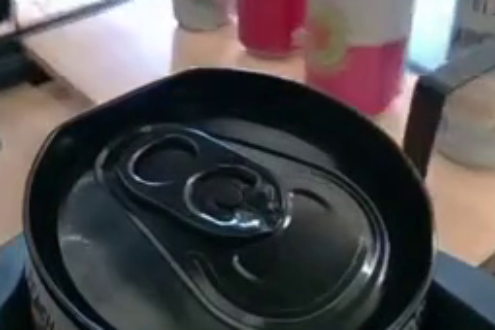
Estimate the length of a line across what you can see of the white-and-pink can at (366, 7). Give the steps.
True size ≈ 6.0 cm
Edge pixels: (308, 4), (412, 10)
Size in pixels = √((412 - 308)² + (10 - 4)²) = 104 px
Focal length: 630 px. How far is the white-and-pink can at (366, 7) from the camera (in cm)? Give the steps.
Distance from the camera = focal length · true size / size in pixels = 630 · 6.0 / 104 = 36.3 cm
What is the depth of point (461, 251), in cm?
32.3
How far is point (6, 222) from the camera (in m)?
0.446
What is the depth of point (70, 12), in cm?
62.6
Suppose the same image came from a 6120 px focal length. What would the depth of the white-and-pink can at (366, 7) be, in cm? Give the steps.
Distance from the camera = focal length · true size / size in pixels = 6120 · 6.0 / 104 = 353.1 cm
